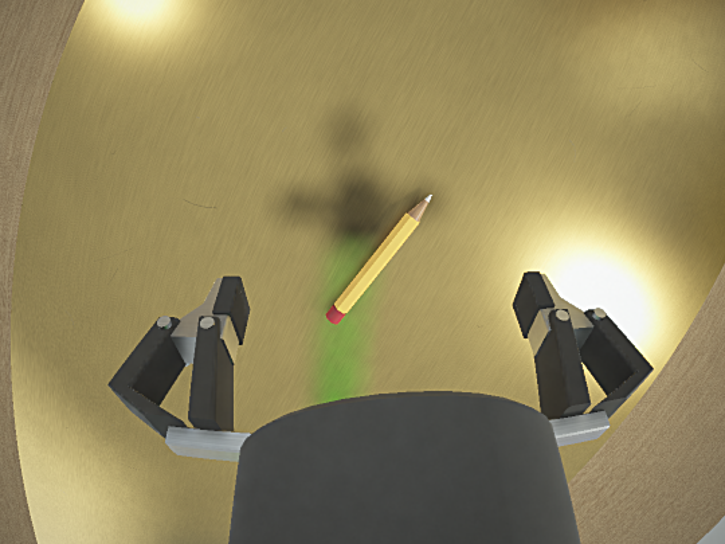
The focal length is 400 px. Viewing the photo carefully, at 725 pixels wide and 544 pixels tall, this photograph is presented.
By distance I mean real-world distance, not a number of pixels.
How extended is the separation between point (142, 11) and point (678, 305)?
18.68 inches

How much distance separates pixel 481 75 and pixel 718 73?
231 mm

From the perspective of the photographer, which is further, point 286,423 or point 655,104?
point 655,104

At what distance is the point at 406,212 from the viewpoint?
0.244m

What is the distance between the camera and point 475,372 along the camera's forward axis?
0.286 meters

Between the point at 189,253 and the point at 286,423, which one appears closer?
the point at 286,423

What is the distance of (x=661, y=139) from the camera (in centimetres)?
23.0

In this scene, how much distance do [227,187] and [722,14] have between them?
0.431m

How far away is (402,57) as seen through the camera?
21.2cm

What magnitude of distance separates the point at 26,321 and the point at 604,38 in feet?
1.660

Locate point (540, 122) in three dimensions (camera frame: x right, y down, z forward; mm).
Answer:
(114, -95, 226)

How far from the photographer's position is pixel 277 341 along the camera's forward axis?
0.889 ft

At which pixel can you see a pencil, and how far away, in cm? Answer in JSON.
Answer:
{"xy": [376, 262], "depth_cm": 24.4}

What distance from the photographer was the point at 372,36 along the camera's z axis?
0.207 meters

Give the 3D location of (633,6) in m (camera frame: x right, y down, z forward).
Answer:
(0.196, -0.189, 0.196)

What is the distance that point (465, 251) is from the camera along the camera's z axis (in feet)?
0.833

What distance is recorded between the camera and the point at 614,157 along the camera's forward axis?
9.24 inches
